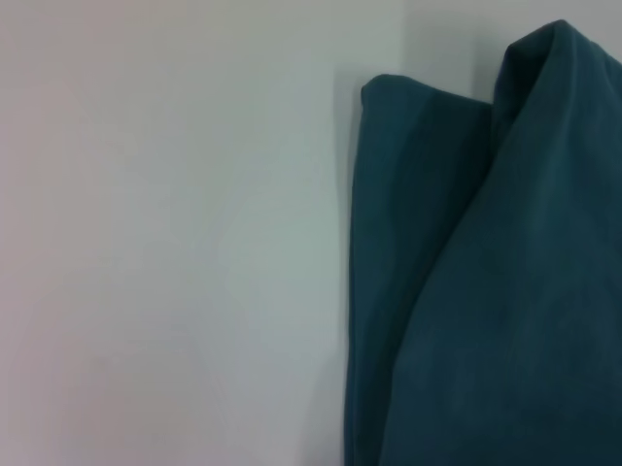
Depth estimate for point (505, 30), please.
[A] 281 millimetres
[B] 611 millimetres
A
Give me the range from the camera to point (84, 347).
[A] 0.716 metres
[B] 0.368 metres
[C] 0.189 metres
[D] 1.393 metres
C
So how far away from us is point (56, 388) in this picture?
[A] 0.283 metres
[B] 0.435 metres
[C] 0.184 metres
C
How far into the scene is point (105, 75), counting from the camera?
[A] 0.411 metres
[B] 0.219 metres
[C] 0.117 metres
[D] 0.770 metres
B
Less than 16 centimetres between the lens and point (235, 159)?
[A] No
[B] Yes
A
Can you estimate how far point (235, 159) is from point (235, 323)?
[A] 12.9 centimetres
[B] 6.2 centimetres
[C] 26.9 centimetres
B
